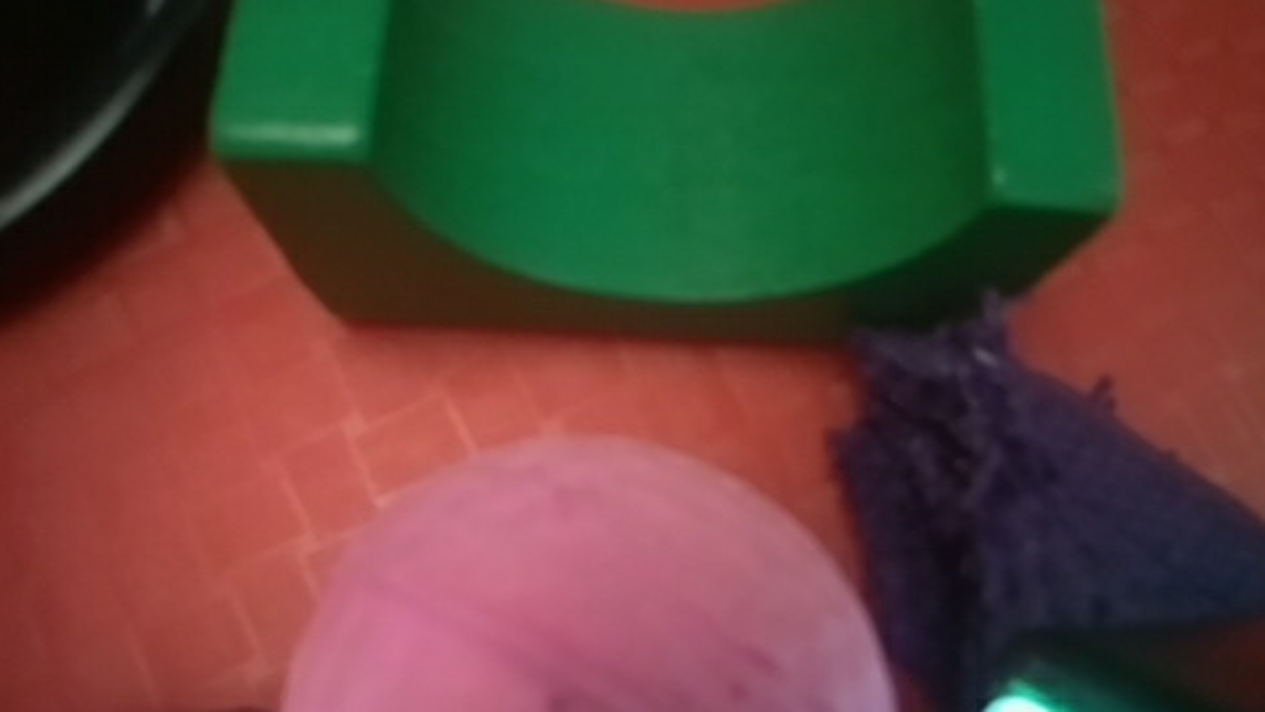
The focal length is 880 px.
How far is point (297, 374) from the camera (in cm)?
8.2
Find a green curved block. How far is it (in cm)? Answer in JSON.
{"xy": [676, 101], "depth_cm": 7.5}
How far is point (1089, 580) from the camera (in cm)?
6.6
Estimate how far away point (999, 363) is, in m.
0.07
